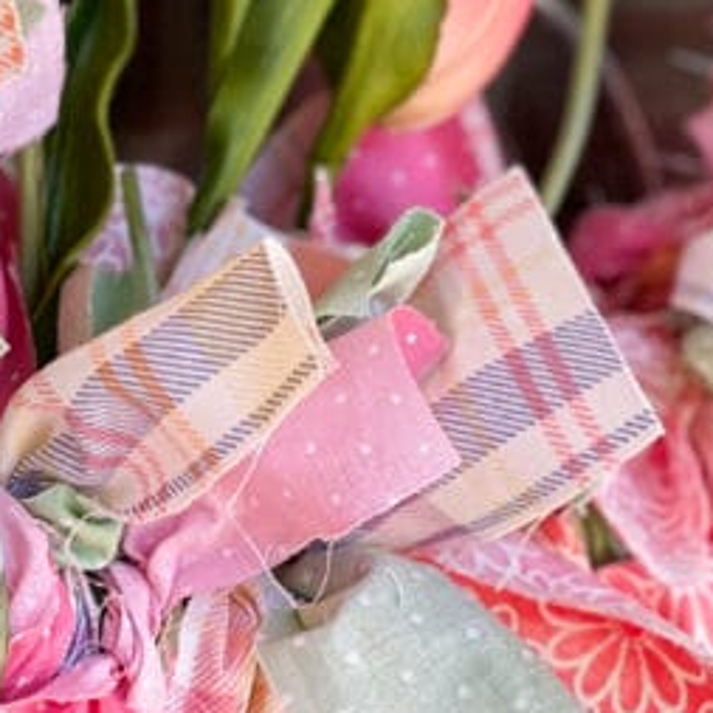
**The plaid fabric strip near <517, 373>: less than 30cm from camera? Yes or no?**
no

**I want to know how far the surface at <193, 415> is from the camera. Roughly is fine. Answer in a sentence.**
Seen from the camera, the surface at <193, 415> lies at a depth of 59cm.

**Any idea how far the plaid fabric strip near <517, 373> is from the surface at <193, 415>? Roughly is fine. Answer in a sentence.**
The plaid fabric strip near <517, 373> and the surface at <193, 415> sit about 5cm from each other.

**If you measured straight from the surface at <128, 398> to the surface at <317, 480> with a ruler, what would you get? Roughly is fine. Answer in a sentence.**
The real-world distance between the surface at <128, 398> and the surface at <317, 480> is approximately 3cm.

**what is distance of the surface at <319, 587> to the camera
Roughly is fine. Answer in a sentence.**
The distance from the camera to the surface at <319, 587> is 62cm.

